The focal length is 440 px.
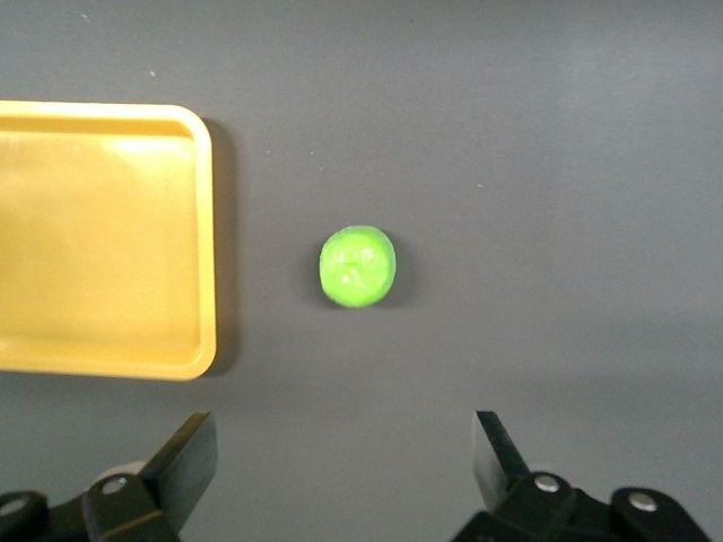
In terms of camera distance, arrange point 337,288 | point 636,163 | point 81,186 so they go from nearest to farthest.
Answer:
point 337,288
point 636,163
point 81,186

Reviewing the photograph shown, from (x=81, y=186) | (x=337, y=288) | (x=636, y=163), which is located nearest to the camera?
(x=337, y=288)

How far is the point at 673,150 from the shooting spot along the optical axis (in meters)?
0.406

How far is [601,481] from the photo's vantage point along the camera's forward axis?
46.0 centimetres

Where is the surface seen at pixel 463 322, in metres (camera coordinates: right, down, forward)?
(0.100, 0.050, 0.442)

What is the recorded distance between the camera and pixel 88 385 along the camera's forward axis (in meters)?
0.475

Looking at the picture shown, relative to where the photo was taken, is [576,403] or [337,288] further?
[576,403]

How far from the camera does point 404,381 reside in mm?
455

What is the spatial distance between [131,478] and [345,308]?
33.9 centimetres

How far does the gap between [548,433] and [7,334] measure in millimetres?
589

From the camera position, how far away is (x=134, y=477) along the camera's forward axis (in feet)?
0.361

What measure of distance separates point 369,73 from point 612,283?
1.023ft

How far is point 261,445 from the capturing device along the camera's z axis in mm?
475

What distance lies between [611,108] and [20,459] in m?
0.726

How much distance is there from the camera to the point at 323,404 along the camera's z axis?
1.522 feet

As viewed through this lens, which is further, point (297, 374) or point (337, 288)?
point (297, 374)

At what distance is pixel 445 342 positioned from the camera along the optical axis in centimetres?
44.7

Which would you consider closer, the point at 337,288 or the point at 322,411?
the point at 337,288

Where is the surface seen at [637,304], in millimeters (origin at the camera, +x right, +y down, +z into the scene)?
(271, 31, 430)

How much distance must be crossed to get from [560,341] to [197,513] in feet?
1.449

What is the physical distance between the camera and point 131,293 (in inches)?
17.96

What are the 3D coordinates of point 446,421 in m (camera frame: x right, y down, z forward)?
(0.087, 0.157, 0.459)

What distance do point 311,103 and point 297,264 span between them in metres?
0.157
